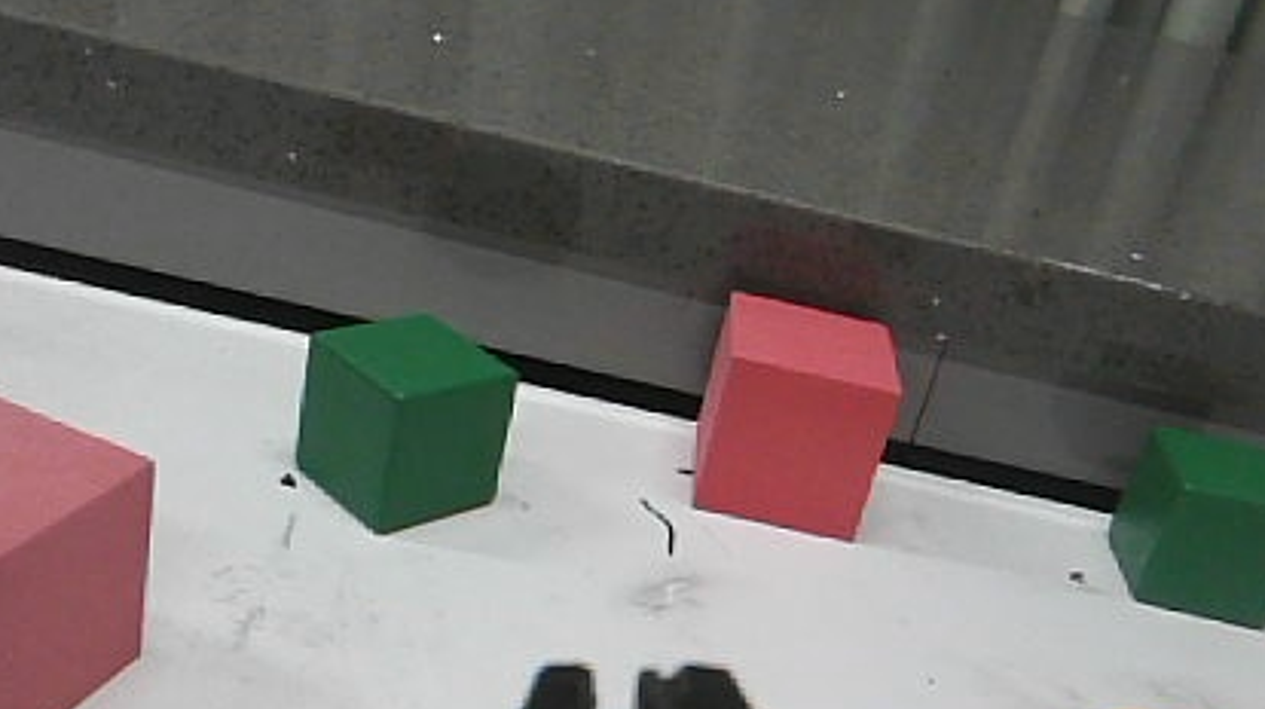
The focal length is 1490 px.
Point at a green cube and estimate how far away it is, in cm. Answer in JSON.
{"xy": [407, 407], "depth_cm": 44.5}
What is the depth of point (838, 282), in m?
0.557
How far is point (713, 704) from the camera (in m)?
0.112
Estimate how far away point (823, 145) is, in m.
0.623
